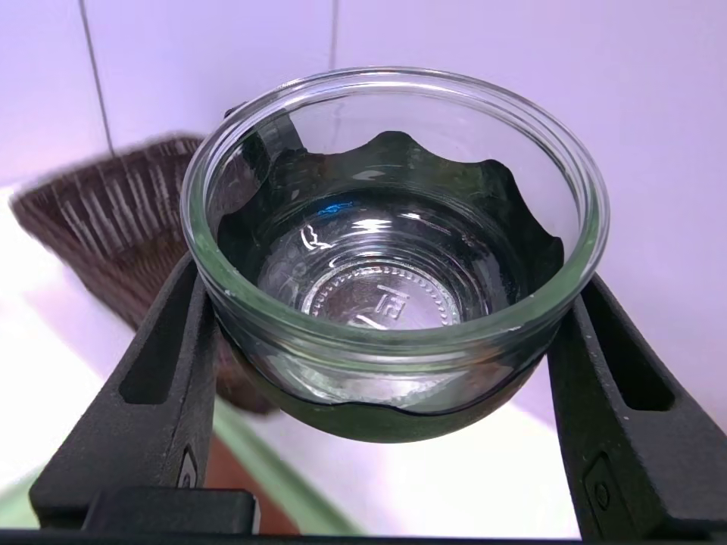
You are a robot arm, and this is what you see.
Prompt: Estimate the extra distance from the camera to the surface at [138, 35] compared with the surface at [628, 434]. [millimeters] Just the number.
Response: 441

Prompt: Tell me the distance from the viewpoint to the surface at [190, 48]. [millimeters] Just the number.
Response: 474

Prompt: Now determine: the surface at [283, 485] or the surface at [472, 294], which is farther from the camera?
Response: surface at [283, 485]

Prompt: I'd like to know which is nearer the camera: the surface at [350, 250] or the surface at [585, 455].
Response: surface at [585, 455]

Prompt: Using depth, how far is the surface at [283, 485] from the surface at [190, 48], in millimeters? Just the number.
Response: 411

